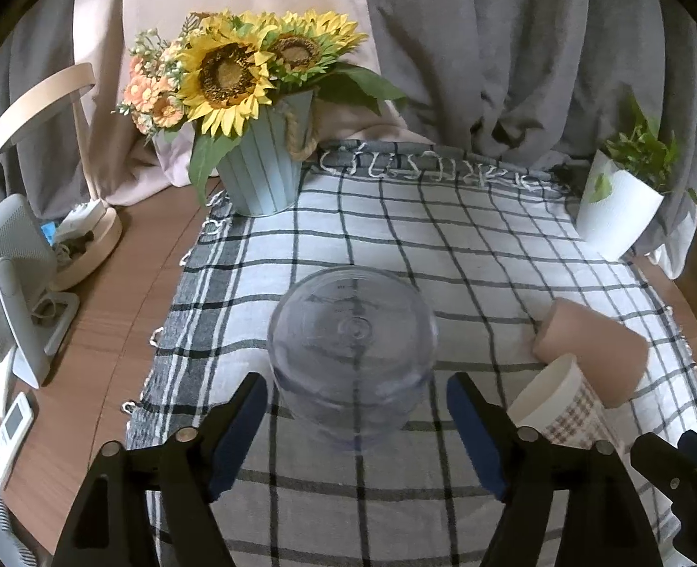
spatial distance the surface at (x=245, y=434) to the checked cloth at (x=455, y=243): 0.32 meters
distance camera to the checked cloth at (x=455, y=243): 0.34 meters
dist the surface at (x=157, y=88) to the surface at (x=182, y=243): 0.22 meters
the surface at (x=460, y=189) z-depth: 0.43 meters
